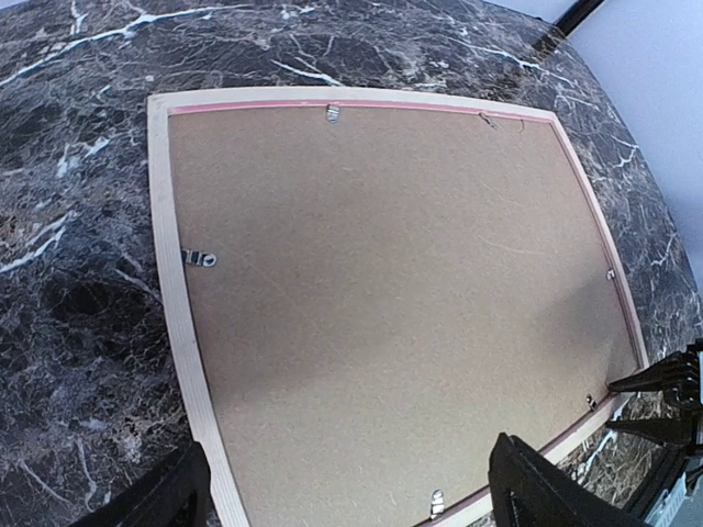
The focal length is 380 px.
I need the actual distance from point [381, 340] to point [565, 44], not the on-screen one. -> I get 27.7 inches.
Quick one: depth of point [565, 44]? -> Depth: 21.8 inches.
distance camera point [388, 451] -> 8.6 inches from the camera.
